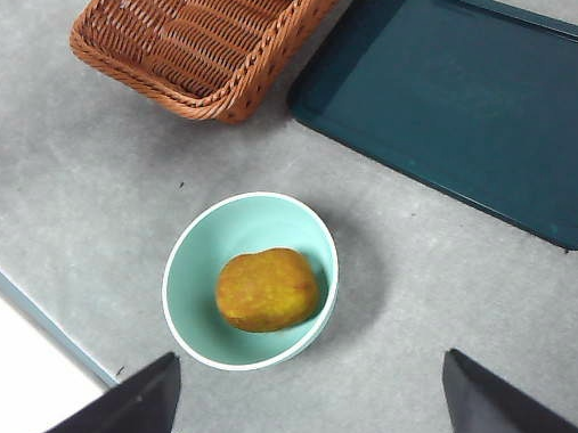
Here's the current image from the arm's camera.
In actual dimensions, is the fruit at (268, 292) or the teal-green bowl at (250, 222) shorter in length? fruit
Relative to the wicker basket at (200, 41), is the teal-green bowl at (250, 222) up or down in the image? down
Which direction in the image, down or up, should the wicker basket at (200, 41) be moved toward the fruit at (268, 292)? down
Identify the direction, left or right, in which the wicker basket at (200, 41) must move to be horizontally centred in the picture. right
